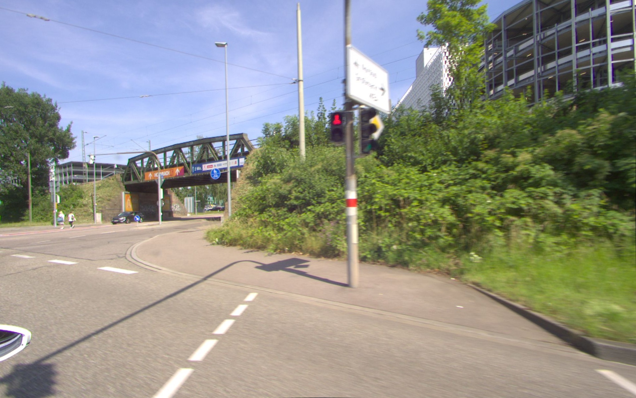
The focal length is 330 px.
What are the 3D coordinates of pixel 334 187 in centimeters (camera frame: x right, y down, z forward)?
(56, -60, 1152)

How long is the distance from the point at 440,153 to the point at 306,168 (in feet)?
17.2

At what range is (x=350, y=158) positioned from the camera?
12170 mm

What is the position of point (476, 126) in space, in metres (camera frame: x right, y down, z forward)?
(6.18, -2.94, 12.73)

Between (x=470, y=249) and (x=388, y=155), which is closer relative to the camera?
(x=470, y=249)

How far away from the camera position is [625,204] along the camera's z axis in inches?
286

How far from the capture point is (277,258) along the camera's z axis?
9332 mm

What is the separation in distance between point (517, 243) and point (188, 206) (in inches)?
2984

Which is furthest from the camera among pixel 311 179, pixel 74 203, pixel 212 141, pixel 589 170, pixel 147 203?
pixel 147 203

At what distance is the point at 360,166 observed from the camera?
11.2m

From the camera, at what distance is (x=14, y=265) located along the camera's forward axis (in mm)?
9161

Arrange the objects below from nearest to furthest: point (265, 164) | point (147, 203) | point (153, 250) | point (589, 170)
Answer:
point (589, 170) → point (153, 250) → point (265, 164) → point (147, 203)

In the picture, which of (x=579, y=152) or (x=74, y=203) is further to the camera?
(x=74, y=203)

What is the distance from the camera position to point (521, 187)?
838 cm

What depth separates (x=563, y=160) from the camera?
28.0 ft

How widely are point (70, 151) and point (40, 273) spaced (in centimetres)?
5313

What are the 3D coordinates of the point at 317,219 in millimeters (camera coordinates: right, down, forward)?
(-18, 428, 10377)

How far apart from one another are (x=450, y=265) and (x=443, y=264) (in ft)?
0.58

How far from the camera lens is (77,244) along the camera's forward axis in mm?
14433

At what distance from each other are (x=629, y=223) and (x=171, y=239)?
52.5ft

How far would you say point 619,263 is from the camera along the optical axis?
5.74m

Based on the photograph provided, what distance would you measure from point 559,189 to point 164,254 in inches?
442
